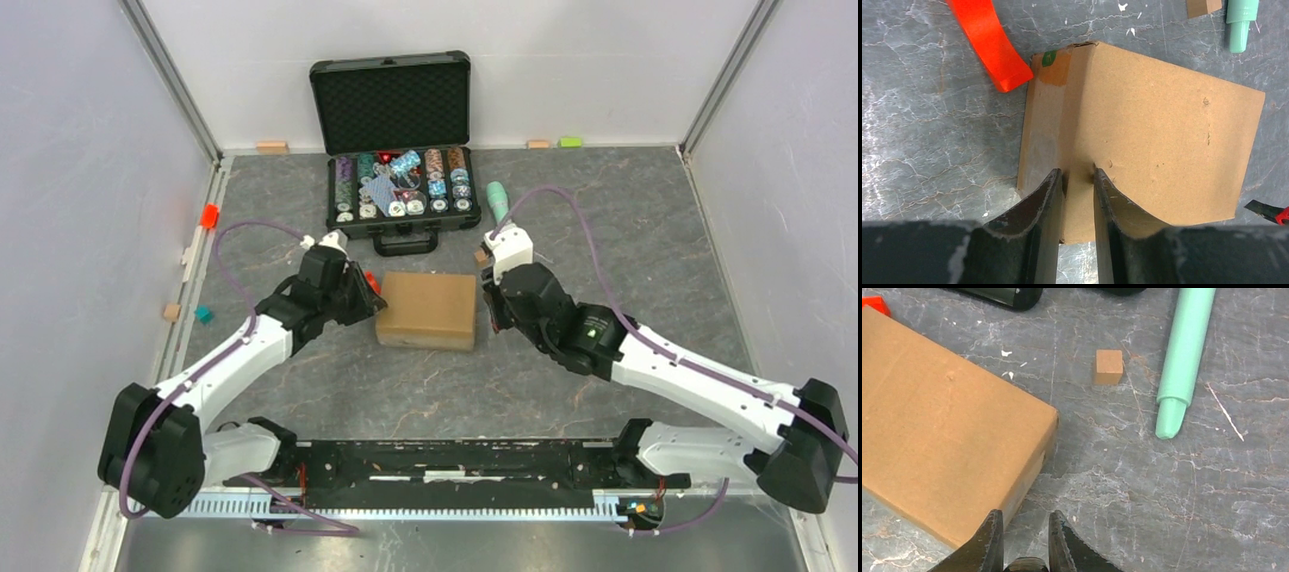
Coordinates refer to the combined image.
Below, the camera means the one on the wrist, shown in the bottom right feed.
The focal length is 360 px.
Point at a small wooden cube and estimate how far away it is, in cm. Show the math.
Pixel: (1109, 366)
Edge pixels: (1108, 349), (1108, 385)
Span in the image = 385 − 349 = 36 px
Physical span ≈ 3.4 cm
Depth = focal length × physical span / span in the image = 360 × 3.4 / 36 = 34.0 cm
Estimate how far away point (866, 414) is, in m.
0.258
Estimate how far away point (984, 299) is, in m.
0.380
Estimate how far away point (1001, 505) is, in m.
0.243
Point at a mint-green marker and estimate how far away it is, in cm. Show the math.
Pixel: (1184, 352)
Edge pixels: (1166, 352), (1200, 359)
Span in the image = √((1200 − 1166)² + (359 − 352)²) = 35 px
Physical span ≈ 3.2 cm
Depth = focal length × physical span / span in the image = 360 × 3.2 / 35 = 32.9 cm
